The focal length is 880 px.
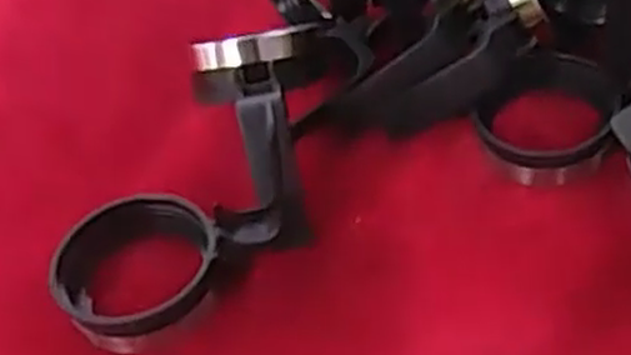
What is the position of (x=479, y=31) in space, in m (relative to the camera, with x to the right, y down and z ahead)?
(0.083, -0.073, 0.440)

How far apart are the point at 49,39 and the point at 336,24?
0.632 feet

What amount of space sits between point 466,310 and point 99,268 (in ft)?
0.558

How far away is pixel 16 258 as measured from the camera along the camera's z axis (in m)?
0.450

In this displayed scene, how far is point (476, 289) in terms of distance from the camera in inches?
15.44

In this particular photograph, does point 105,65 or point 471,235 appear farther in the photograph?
point 105,65

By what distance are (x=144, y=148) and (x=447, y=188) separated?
17.1cm

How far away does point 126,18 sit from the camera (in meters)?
0.569

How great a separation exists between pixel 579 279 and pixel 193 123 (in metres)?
0.231

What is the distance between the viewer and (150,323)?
404mm

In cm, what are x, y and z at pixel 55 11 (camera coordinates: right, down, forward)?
(-16.1, -10.4, 58.6)

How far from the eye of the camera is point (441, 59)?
43.5 centimetres

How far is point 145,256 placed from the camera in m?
0.430

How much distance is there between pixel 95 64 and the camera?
0.547 metres

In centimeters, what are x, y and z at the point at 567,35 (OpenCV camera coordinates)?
(13.3, -7.4, 45.4)

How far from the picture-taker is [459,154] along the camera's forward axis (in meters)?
0.442

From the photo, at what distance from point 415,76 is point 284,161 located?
3.09 inches

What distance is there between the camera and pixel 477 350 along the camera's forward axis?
37.1 centimetres

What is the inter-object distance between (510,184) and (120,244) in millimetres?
188

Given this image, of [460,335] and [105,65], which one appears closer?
[460,335]

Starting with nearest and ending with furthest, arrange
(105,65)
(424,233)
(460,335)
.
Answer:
1. (460,335)
2. (424,233)
3. (105,65)

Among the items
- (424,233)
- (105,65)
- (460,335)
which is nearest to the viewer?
(460,335)
